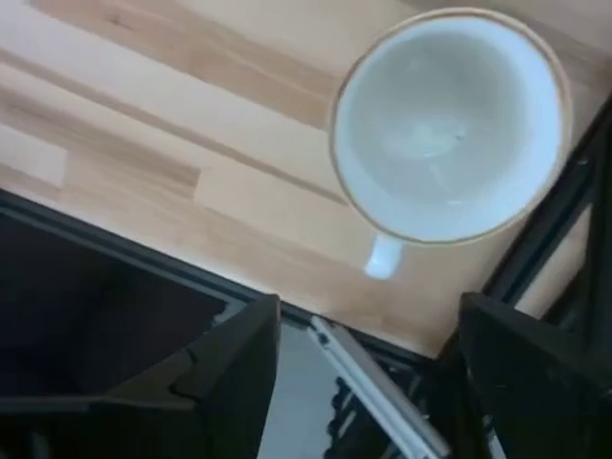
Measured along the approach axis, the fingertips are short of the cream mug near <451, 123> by 0.19 metres.
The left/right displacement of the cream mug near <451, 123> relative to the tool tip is 0.07 metres to the right.
